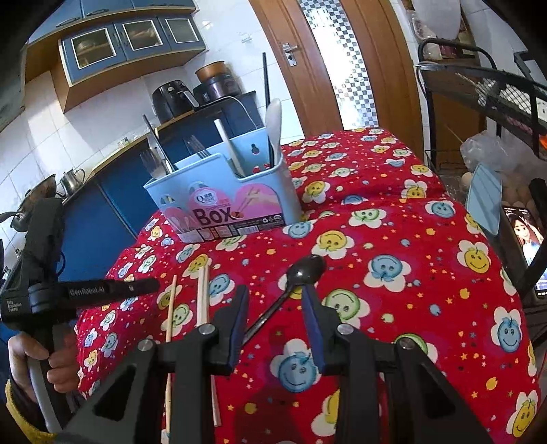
Between the black spoon at [301, 273] and point [443, 325], what's closest to the camera?
(A) the black spoon at [301, 273]
(B) point [443, 325]
B
Tell me the depth offset from point [214, 368] to point [410, 186].
(A) 171 mm
(B) 71 mm
(C) 110 mm
A
Work out how much farther point [406, 143] lies from the camera than point [261, 273] does.
(A) 535 mm
(B) 300 mm
(C) 955 mm
C
Going by depth from the camera, is point [434, 115] the nearer one relative to point [387, 236]?
(A) No
(B) Yes
A
Distance of point [434, 115] relative to the black spoon at [301, 273]?
(A) 327 mm
(B) 231 mm
(C) 657 mm
(D) 464 mm
D
Between point [410, 186] and point [261, 273], what's the distance?
(A) 448 mm
(B) 219 mm
B
Please compute the straight-line distance between point [443, 325] and point [406, 143].
(A) 1456 mm
(B) 2320 mm
(C) 3695 mm
(D) 914 mm
A
